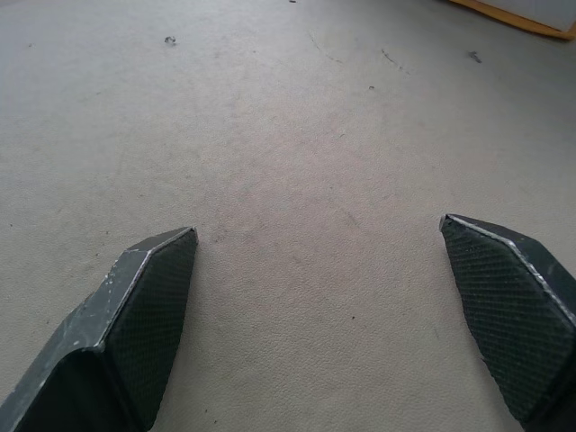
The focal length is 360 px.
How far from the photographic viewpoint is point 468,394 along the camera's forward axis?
86 millimetres

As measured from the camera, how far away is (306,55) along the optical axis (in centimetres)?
16.1

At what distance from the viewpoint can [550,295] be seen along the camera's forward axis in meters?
0.061

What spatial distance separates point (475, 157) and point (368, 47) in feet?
0.241

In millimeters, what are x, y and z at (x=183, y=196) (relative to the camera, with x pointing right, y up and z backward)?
(-34, 7, -115)

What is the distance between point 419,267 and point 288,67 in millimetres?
103

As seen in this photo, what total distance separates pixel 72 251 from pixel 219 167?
51 millimetres

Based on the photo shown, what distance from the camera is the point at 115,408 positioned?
0.062 meters

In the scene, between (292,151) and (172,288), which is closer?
(172,288)

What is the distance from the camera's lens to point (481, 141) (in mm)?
135

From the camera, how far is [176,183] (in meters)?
0.118

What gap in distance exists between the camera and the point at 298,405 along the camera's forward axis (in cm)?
8.3

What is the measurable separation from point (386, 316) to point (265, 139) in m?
0.071

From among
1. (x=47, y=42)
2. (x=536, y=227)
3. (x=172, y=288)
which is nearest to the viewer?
(x=172, y=288)

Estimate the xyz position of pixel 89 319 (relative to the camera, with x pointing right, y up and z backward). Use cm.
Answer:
(-3.4, -1.8, -6.1)

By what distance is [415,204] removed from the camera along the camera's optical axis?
0.115m

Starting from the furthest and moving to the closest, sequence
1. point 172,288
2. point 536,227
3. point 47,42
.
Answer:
point 47,42
point 536,227
point 172,288

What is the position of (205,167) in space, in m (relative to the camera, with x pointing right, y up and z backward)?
(-0.028, 0.017, -0.121)

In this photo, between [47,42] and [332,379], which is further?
[47,42]

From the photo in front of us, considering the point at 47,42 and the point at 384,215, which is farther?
the point at 47,42

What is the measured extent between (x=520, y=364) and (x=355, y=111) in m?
0.104

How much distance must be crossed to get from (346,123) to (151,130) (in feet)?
0.239

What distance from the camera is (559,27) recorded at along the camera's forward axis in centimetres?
17.1
